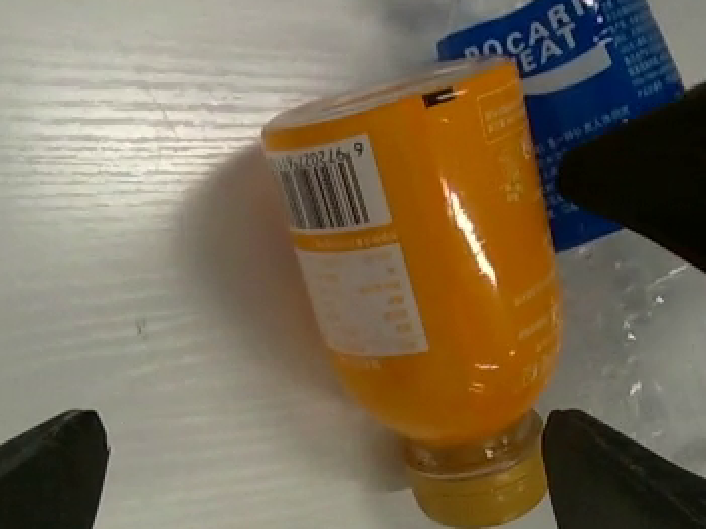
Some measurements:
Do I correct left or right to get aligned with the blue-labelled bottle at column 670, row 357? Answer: Right
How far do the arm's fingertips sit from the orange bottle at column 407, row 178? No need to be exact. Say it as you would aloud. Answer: Six centimetres
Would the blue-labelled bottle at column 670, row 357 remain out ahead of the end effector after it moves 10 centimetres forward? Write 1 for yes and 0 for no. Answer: 0
